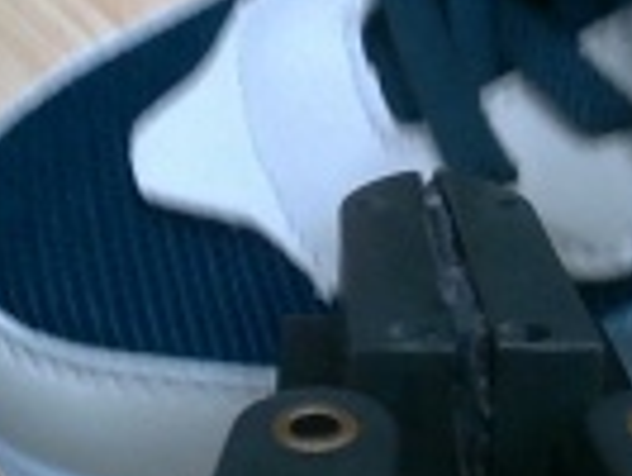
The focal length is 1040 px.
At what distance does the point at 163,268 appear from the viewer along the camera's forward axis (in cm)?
13.8

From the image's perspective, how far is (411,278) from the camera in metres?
0.09

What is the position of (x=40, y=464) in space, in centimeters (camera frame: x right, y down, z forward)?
(-3.5, 2.9, 13.3)

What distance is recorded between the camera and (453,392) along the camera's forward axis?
77 millimetres

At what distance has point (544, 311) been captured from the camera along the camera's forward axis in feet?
0.26

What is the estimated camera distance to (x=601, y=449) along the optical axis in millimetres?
69

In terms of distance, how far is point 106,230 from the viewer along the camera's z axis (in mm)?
142

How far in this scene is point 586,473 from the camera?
0.231 ft

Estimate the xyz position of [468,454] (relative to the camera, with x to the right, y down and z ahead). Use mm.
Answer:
(11, 16, 78)

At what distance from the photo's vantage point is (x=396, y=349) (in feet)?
0.25

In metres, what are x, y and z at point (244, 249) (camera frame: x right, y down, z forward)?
(-0.009, 0.001, 0.133)

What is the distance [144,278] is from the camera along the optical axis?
137mm
